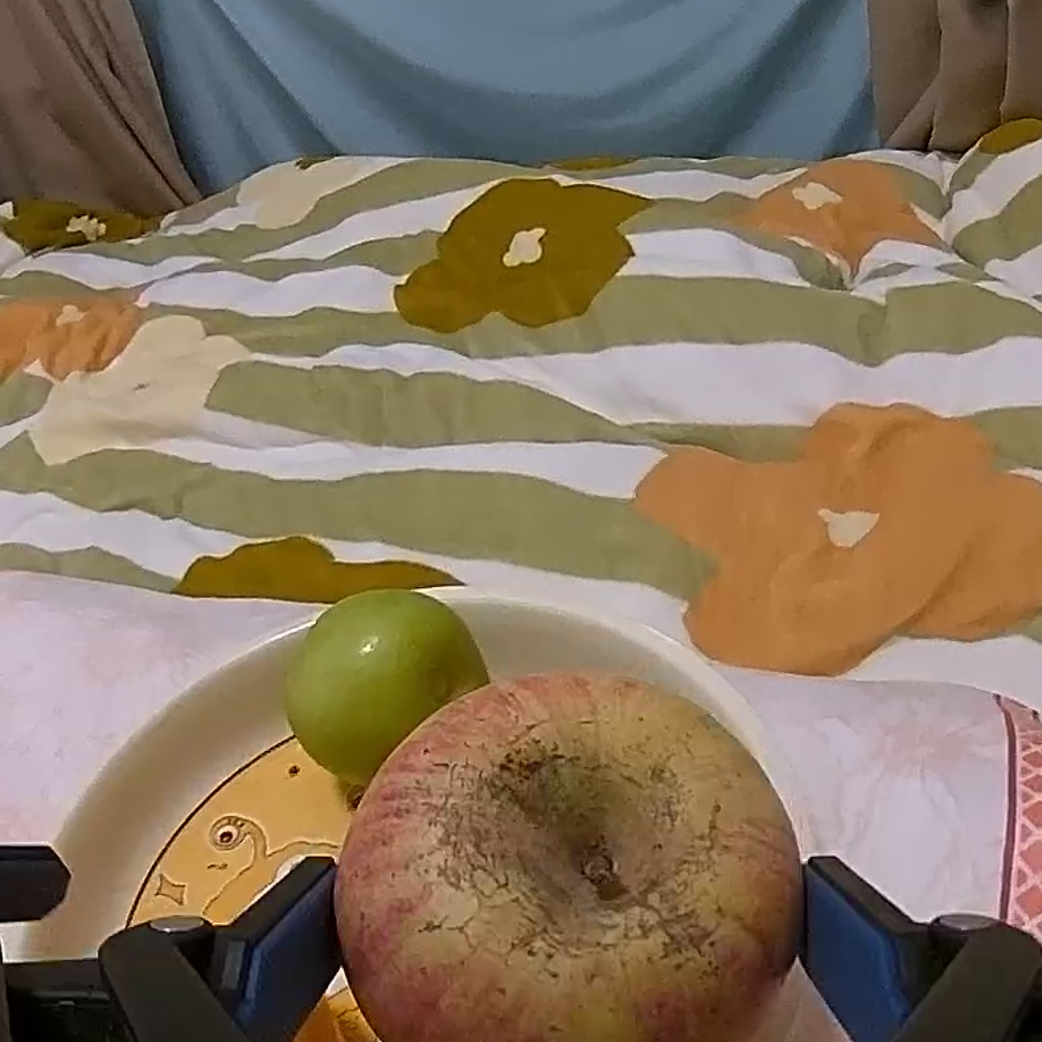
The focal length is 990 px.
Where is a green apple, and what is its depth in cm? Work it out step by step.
Location: (384, 657)
Edge pixels: (298, 737), (451, 608)
Span in pixels = √((451 - 298)² + (737 - 608)²) = 200 px
Actual span ≈ 5.3 cm
Distance = focal length · actual span / span in pixels = 990 · 5.3 / 200 = 26.2 cm
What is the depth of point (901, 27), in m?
0.95
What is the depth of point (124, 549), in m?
0.76
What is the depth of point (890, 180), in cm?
96.6
